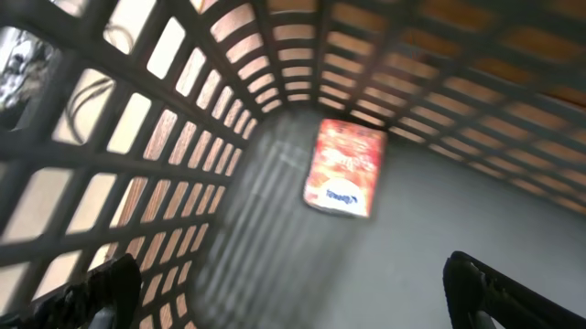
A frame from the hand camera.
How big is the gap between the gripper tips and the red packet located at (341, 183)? 16.0 cm
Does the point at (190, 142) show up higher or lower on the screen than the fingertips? higher
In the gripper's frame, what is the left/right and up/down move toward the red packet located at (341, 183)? right by 4.0 cm and down by 5.1 cm
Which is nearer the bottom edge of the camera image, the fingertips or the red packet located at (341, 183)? the fingertips
